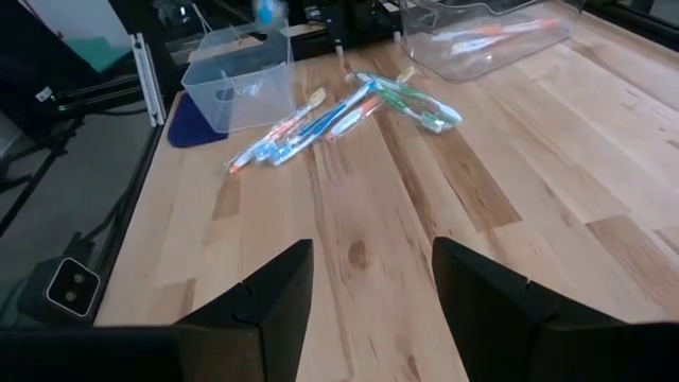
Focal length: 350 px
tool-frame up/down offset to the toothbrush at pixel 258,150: down: 0.051 meters
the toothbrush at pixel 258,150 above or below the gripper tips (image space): above
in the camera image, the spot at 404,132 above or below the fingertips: above
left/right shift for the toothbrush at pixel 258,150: left: 0.126 meters
